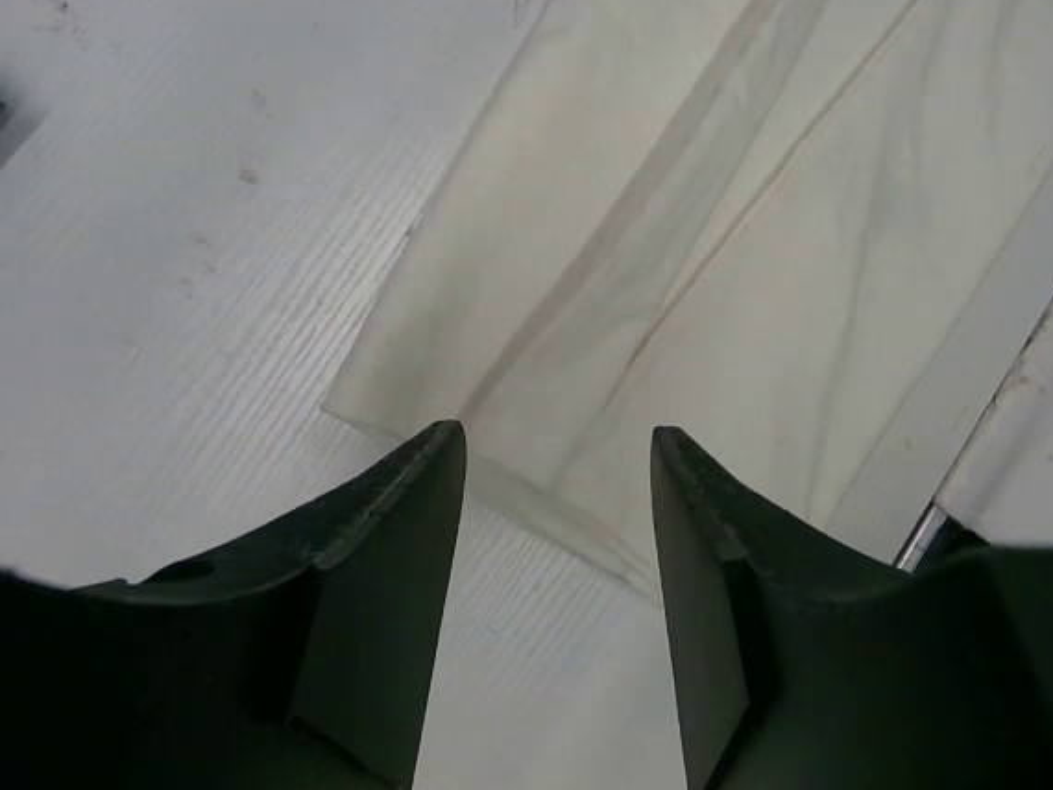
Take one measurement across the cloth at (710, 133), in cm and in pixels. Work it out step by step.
Physical span ≈ 23.4 cm
Edges: (535, 29), (972, 288)
Span in pixels = sqrt((972 - 535)^2 + (288 - 29)^2) = 508 px
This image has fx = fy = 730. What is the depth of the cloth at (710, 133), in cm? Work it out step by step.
Distance from the camera = focal length * physical span / span in pixels = 730 * 23.4 / 508 = 33.6 cm
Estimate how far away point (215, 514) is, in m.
0.277
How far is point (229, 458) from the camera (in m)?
0.277
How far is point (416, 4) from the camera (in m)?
0.283
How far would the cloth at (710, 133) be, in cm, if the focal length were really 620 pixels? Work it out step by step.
Distance from the camera = focal length * physical span / span in pixels = 620 * 23.4 / 508 = 28.6 cm
